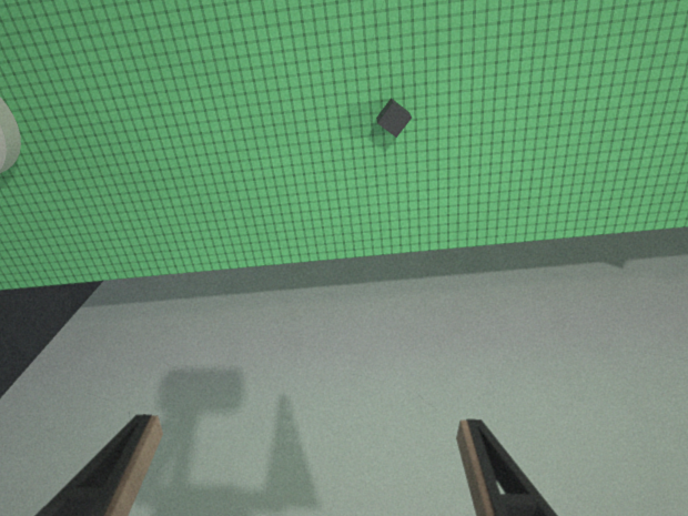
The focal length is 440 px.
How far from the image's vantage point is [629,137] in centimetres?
36.1

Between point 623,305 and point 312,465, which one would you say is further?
point 623,305

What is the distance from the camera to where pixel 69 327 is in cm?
58.7

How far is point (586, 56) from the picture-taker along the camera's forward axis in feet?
1.09

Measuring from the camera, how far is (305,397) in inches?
17.12

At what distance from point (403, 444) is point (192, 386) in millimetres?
232

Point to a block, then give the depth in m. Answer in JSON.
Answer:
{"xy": [393, 118], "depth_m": 0.338}

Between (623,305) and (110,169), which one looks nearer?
(110,169)

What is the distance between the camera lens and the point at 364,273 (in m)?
0.62

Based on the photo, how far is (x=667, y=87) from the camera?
34.1 cm

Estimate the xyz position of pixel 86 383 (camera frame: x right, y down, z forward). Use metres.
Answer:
(-0.291, 0.141, 0.490)

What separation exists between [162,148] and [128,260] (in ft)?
0.42

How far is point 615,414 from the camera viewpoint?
0.38 metres

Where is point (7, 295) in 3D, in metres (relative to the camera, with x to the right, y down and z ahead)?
(-0.953, 0.107, 1.228)

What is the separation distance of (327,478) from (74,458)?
0.24 meters

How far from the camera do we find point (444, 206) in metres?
0.40

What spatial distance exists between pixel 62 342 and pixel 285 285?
294mm

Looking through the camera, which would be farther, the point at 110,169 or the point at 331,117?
the point at 110,169
